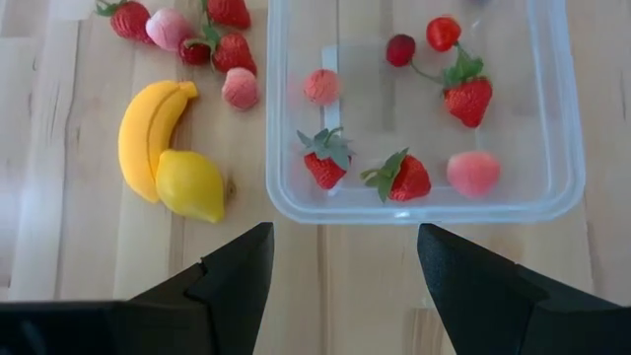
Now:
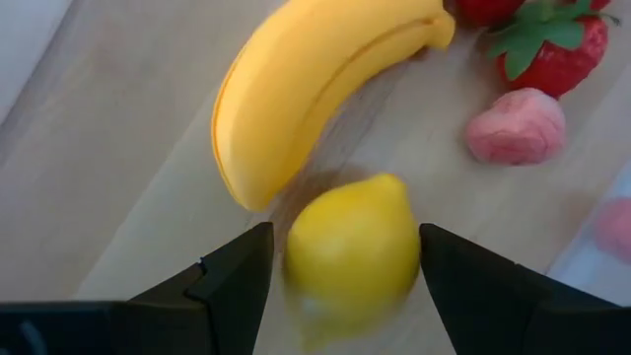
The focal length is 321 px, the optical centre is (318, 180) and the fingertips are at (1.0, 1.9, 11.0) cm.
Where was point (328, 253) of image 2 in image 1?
[170, 192]
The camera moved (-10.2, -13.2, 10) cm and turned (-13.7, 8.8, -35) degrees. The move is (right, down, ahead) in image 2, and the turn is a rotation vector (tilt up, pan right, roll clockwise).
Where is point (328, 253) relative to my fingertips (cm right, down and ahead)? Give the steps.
In image 1: (170, 192)
Lens distortion: small
Corrected for the turn = (170, 192) rotated by (13.7, -8.8, 35) degrees = (146, -1)
Parallax in y = -1 − 253 = -254 px
Pixels from centre = -1 − 180 = -181 px
Depth = (focal length × move down − pixels from centre × move ahead) ÷ parallax = (321 × (-13.2) − (-181) × 10) ÷ (-254) = (-4237.2 − (-1810)) ÷ (-254) = -2427.2 ÷ (-254) = 9.6 cm
Right of the camera = (x − centre x) × depth ÷ focal length = (328 − 318) × 9.6 ÷ 321 = 0.3 cm
Down from the camera = (y − centre y) × depth ÷ focal length = (253 − 180) × 9.6 ÷ 321 = 2.2 cm
From the fingertips = (right, down, depth) − fingertips = (0.3, 2.2, 9.6) − (1.0, 1.9, 11.0) = (-0.7, 0.3, -1.4) cm
Between the fingers? yes
